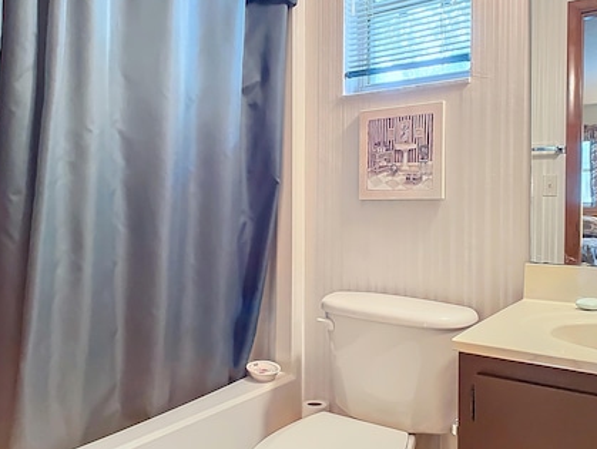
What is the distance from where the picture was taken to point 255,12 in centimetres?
183

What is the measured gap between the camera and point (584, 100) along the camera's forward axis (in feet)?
4.41

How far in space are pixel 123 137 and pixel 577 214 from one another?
1.25 m

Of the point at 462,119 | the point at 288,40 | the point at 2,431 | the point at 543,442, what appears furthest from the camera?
the point at 288,40

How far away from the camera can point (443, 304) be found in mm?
1516

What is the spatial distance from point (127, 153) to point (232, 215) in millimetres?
428

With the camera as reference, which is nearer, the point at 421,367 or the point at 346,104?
the point at 421,367

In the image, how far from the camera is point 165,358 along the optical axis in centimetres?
160

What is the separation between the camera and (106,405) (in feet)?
4.79

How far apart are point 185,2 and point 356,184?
782 mm

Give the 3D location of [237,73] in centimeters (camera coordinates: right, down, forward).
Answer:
(-20, -50, 172)

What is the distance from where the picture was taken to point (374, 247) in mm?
1726

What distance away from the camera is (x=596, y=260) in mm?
1331

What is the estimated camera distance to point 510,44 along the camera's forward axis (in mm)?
1442

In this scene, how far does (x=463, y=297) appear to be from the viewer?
1548 millimetres

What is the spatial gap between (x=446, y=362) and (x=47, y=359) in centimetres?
101

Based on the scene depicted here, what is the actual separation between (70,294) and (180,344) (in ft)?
1.35

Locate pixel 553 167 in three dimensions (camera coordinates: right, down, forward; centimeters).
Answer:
(70, -16, 139)

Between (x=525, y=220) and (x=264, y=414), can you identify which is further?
(x=264, y=414)

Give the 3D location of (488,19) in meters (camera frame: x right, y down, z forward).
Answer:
(0.56, -0.60, 1.48)

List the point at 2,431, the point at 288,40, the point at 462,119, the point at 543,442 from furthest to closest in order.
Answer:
the point at 288,40 > the point at 462,119 > the point at 2,431 > the point at 543,442

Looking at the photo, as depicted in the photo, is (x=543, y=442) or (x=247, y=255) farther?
(x=247, y=255)

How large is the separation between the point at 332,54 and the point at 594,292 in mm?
1125
